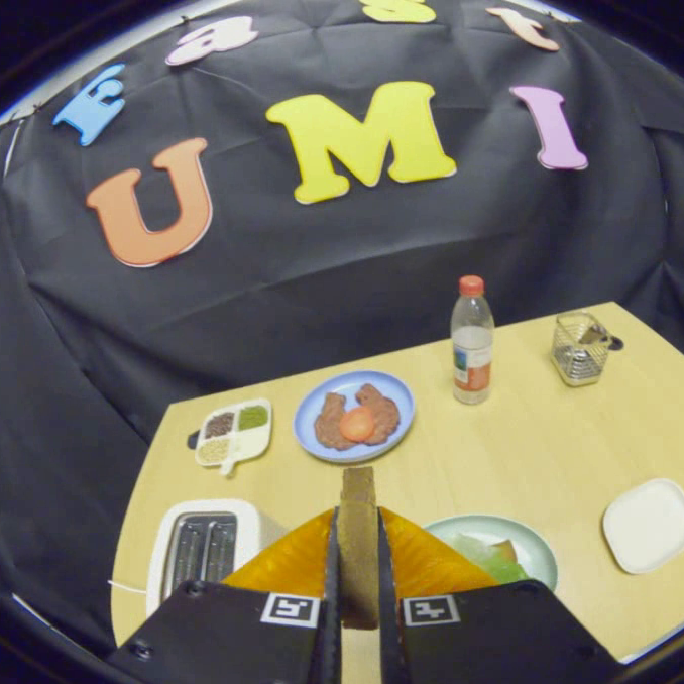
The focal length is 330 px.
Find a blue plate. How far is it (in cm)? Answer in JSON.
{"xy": [344, 384], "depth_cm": 61.8}
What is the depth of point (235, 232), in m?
0.603
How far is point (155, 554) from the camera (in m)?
0.209
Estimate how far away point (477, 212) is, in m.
0.635
